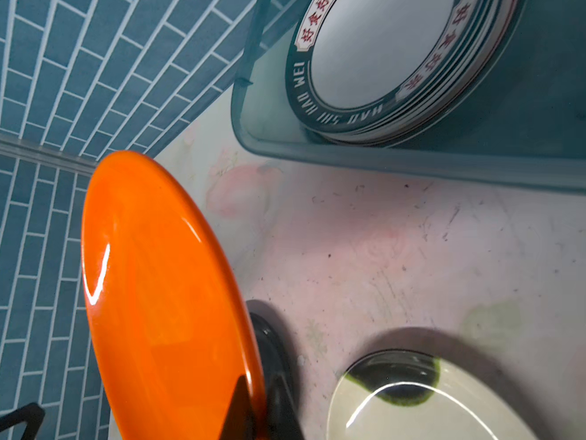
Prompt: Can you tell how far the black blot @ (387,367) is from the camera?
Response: 23.2 cm

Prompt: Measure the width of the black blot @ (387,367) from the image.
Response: 4.2 cm

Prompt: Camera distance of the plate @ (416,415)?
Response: 22.3 cm

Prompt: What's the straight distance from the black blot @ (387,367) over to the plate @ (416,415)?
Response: 3.5 cm

